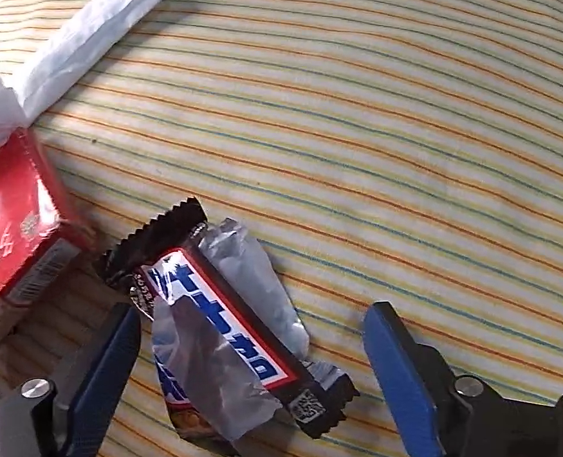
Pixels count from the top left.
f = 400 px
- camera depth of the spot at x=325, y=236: 13 cm.
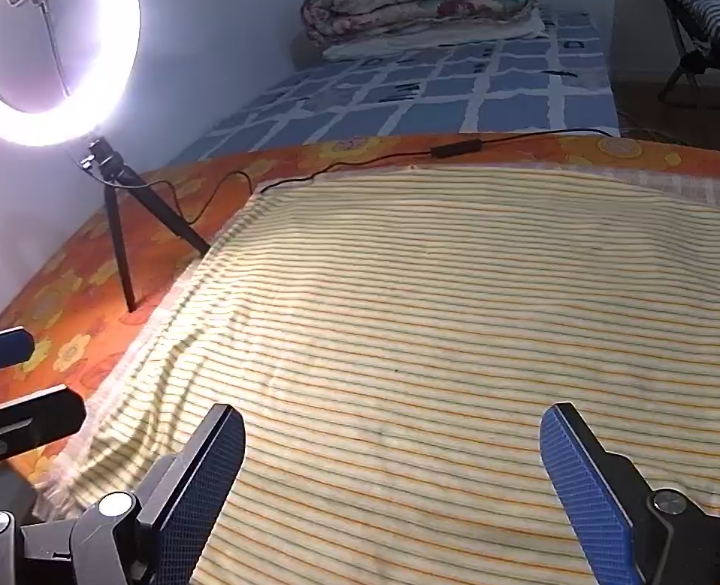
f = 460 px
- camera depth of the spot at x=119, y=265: 50 cm.
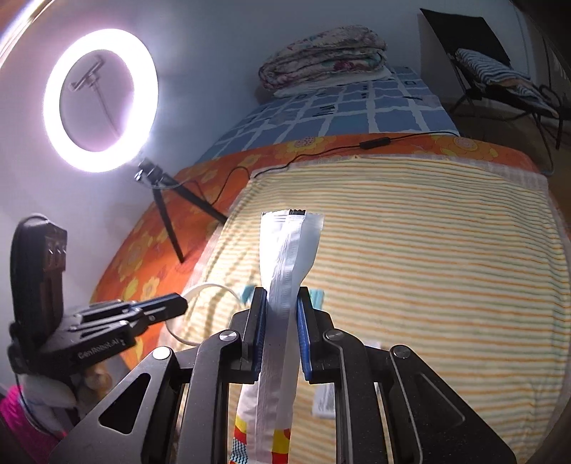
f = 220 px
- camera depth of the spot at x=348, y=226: 29 cm.
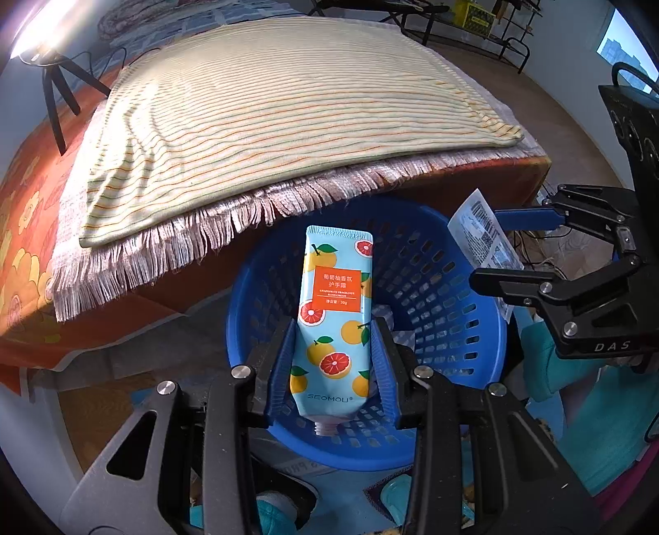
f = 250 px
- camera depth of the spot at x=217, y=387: 7 cm.
